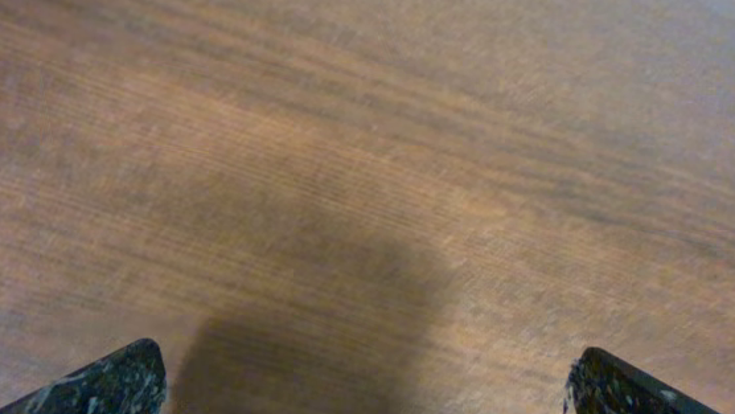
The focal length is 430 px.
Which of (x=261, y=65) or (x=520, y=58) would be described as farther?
(x=520, y=58)

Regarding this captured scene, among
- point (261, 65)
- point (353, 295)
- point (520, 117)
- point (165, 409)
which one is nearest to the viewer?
point (165, 409)

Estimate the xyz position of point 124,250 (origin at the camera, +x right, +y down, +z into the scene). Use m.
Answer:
(-0.064, 0.012, 0.115)

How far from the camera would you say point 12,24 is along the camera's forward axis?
0.132 metres

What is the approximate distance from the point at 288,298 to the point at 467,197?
0.070 m

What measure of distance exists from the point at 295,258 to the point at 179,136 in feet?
0.168

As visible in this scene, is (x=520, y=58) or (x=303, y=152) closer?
(x=303, y=152)

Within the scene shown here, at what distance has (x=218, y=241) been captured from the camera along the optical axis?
122 millimetres

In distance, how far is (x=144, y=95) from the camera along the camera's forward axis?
134mm

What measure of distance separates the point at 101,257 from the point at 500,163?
5.18 inches

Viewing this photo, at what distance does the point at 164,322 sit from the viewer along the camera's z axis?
0.110 metres

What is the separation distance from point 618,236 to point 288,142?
128 mm

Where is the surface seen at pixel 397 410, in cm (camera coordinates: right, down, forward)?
(0.8, 5.6, 11.6)

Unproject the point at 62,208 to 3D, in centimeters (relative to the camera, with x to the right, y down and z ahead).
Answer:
(-8.1, 0.0, 11.5)

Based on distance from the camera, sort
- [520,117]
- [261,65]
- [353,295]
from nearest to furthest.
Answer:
[353,295]
[261,65]
[520,117]

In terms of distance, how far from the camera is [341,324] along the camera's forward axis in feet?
0.398

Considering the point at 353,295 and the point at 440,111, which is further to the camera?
the point at 440,111

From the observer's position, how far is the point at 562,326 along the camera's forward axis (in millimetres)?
139

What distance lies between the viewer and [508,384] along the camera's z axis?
0.127 metres

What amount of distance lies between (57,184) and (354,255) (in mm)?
83

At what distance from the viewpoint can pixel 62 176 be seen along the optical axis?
0.118 metres

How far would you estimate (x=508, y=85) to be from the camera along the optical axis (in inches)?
7.00

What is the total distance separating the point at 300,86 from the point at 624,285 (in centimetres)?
13.7
